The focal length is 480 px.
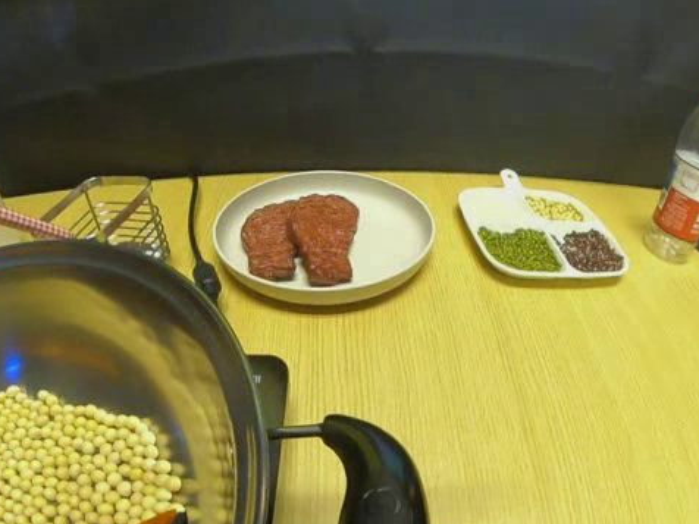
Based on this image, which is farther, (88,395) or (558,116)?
(558,116)

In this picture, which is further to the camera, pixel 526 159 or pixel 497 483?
pixel 526 159

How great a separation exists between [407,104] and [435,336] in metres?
0.322

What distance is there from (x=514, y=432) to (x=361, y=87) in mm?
428

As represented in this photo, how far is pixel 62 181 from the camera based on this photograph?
1.782 feet

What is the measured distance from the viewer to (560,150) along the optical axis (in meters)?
0.560

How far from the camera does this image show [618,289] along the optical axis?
0.403 meters

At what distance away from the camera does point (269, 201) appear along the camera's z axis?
1.584ft

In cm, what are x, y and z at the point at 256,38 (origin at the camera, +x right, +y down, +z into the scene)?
(-8.9, -28.3, 45.9)

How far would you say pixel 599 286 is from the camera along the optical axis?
15.97 inches

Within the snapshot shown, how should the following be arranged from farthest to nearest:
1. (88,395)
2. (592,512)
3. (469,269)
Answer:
(469,269) → (592,512) → (88,395)

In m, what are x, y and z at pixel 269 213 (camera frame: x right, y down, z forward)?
(-0.077, -0.055, 0.453)

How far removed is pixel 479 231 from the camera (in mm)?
452

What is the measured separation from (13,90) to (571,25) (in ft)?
2.231

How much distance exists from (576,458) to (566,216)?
0.318 metres

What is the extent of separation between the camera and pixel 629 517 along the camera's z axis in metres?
0.217

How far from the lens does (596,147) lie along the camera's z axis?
55.2cm

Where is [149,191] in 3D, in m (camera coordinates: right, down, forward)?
(-0.152, -0.066, 0.337)

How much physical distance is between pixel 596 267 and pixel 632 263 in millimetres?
81

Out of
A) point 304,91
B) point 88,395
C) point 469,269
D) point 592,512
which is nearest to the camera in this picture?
point 88,395

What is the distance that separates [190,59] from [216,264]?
0.276 m

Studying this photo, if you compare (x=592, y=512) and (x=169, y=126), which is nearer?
(x=592, y=512)

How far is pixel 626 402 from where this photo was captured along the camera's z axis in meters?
0.295
